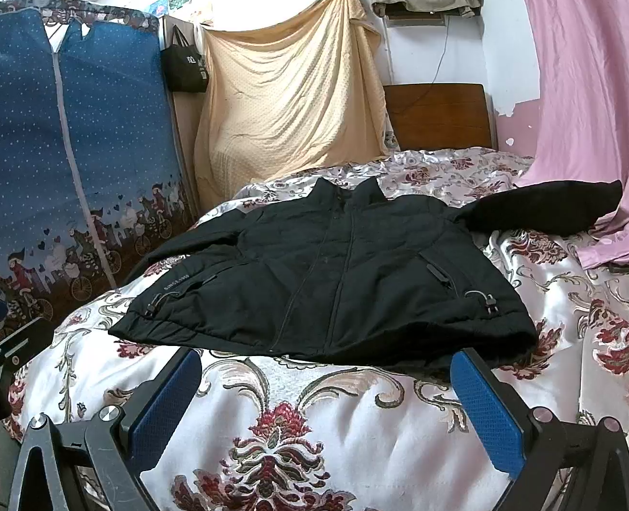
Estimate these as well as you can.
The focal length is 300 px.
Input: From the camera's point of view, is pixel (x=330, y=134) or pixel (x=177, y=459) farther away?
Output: Pixel (x=330, y=134).
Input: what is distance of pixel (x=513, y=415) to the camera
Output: 61 mm.
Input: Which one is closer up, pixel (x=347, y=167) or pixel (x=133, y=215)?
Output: Pixel (x=133, y=215).
